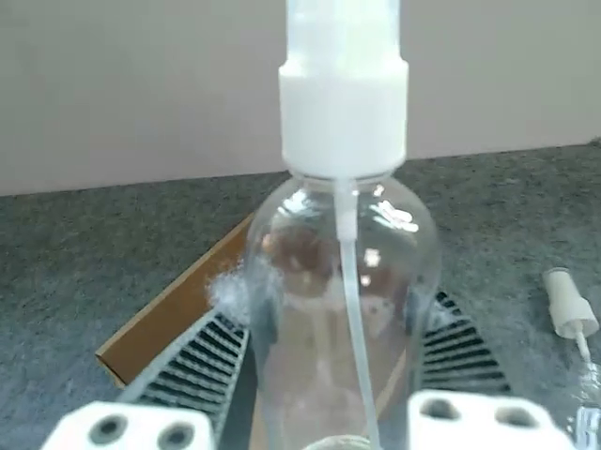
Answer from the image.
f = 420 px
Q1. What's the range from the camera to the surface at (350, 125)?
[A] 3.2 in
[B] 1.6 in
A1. [A] 3.2 in

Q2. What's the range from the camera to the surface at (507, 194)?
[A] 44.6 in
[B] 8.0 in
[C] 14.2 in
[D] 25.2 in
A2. [C] 14.2 in

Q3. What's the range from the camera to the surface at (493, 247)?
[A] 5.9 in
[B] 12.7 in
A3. [B] 12.7 in

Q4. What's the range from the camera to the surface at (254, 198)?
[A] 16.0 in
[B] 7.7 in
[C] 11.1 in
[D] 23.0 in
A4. [A] 16.0 in

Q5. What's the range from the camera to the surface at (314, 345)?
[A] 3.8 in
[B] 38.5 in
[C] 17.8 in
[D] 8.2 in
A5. [A] 3.8 in

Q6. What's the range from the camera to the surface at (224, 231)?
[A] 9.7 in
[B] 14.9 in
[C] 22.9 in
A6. [B] 14.9 in

